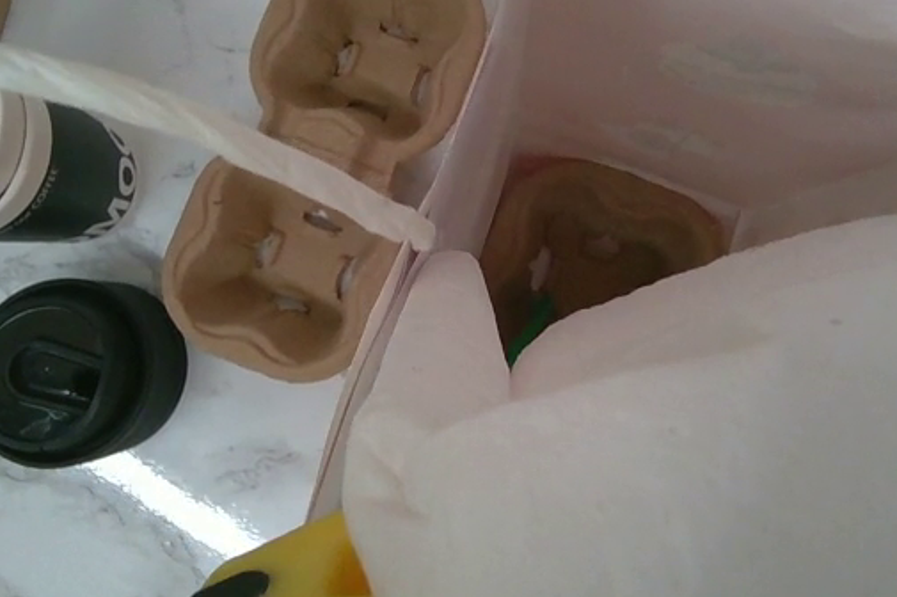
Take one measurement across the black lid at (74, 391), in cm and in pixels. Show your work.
Real size ≈ 8.4 cm
Opposite edges: (74, 281), (74, 462)
Apparent size = 462 - 281 = 181 px
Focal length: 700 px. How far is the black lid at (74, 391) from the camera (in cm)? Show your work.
Depth = focal length * real size / apparent size = 700 * 8.4 / 181 = 32.5 cm
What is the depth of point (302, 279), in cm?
36.3
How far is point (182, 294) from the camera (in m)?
0.324
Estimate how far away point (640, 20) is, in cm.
14.9
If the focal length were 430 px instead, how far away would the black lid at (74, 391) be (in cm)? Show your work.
Depth = focal length * real size / apparent size = 430 * 8.4 / 181 = 20.0 cm
